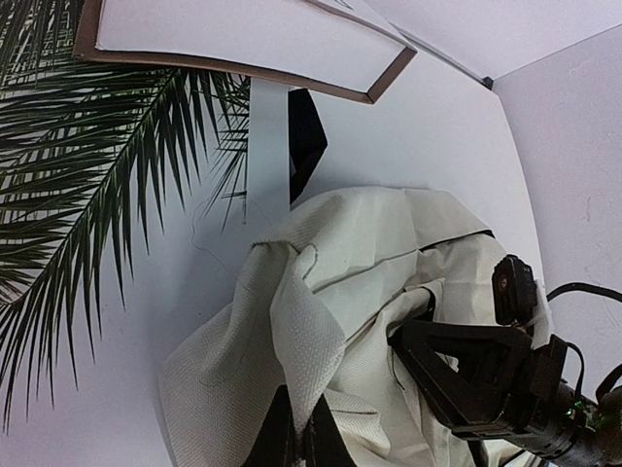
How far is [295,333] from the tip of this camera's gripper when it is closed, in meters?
0.020

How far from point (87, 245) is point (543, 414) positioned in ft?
0.791

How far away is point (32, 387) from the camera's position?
0.083 m

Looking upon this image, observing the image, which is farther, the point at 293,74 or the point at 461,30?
the point at 461,30

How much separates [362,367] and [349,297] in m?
0.039

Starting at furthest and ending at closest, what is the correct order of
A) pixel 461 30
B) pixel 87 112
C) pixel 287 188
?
pixel 461 30
pixel 287 188
pixel 87 112

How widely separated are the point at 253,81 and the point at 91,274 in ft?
0.410

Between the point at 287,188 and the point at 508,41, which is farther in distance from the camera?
the point at 508,41

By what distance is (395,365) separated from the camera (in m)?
0.186

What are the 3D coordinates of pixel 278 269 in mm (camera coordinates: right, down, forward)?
(-10, 18, 139)

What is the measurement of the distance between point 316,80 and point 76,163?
0.116m

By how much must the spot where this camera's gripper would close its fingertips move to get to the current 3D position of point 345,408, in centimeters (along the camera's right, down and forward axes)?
(2.0, 3.2, 4.4)

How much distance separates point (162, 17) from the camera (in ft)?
0.307

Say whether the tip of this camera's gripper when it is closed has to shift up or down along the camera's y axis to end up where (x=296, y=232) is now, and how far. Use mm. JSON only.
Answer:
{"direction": "up", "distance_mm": 50}

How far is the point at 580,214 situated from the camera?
0.459 meters

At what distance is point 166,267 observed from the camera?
4.91 inches

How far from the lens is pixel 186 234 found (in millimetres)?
132

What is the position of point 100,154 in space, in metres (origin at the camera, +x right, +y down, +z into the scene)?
(-0.082, -0.030, 0.116)

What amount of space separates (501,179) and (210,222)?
0.458 m

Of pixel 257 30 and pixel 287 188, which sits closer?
pixel 257 30

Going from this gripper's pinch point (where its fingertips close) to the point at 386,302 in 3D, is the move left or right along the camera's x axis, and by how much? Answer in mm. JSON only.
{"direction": "right", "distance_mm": 49}

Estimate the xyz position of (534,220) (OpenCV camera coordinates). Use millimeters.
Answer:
(449, -13, 535)

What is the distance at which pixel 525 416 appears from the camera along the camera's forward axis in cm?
13.5

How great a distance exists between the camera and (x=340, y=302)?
6.21 inches

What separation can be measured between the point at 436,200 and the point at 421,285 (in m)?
0.083

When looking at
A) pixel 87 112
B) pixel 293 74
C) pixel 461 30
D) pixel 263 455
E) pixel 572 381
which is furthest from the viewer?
pixel 572 381

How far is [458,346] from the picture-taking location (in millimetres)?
180
